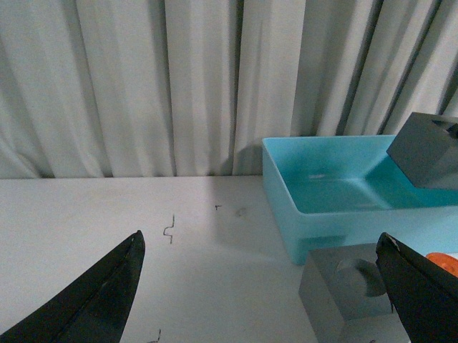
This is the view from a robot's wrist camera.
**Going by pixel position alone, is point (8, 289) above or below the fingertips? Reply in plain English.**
Point (8, 289) appears below the fingertips in the picture.

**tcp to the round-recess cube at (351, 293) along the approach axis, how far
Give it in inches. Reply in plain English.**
Only counting the approach direction, the round-recess cube at (351, 293) is forward of the fingertip plane by 4.3 in.

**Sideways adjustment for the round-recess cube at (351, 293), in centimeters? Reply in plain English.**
The lateral move that lines the hand up with the round-recess cube at (351, 293) is 11.3 cm to the right.

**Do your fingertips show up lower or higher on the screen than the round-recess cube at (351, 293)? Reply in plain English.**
In the frame, the fingertips appear higher than the round-recess cube at (351, 293).

